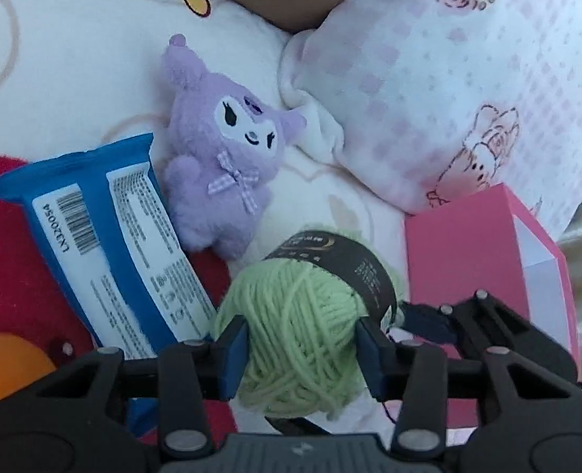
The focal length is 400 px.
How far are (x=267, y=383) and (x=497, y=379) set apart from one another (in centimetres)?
9.2

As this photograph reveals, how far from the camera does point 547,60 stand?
0.33m

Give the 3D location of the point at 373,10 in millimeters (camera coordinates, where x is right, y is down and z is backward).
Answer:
(64, -178, -272)

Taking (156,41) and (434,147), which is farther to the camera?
(434,147)

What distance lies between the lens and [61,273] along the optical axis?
0.437ft

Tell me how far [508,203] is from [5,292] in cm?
35.1

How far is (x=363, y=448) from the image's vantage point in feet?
0.19

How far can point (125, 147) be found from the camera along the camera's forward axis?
0.557 ft

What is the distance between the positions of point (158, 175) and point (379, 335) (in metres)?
0.14

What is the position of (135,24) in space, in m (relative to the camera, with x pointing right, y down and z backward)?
(-0.098, -0.131, -0.208)

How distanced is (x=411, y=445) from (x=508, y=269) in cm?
27.3

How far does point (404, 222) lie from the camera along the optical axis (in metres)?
0.38

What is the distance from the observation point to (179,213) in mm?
191

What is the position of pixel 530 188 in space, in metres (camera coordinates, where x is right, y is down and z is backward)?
(0.321, -0.064, -0.461)

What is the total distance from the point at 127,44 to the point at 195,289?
14.9cm

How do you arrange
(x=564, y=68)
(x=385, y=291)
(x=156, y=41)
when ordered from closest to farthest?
(x=385, y=291) → (x=156, y=41) → (x=564, y=68)

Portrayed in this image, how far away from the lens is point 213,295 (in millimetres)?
212

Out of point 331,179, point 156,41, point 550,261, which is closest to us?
point 156,41

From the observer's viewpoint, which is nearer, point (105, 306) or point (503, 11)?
point (105, 306)

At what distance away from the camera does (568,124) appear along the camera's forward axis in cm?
40.9

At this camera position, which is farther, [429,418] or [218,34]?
[218,34]

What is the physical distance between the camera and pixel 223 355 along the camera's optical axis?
113 mm

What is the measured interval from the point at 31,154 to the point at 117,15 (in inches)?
4.28
